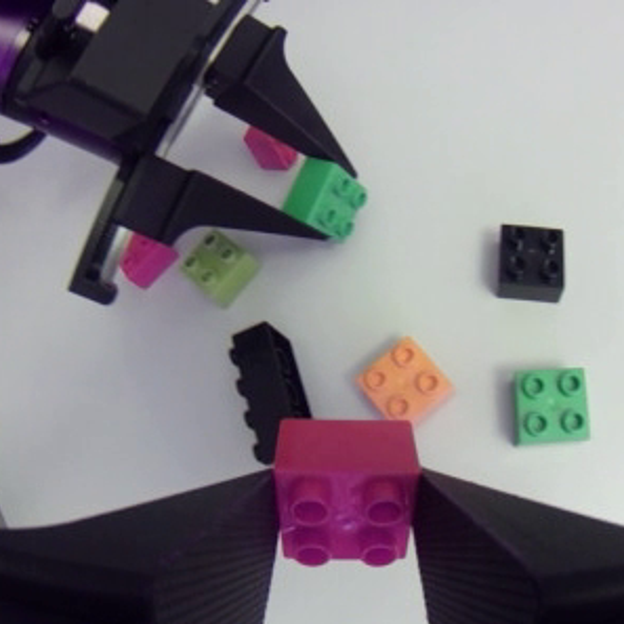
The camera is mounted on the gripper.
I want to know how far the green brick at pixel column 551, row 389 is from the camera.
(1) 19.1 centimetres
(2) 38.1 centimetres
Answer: (1) 19.1 centimetres
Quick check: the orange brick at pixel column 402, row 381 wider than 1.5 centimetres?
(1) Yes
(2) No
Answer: (1) Yes
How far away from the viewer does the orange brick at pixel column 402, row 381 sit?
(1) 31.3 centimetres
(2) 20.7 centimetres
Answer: (2) 20.7 centimetres
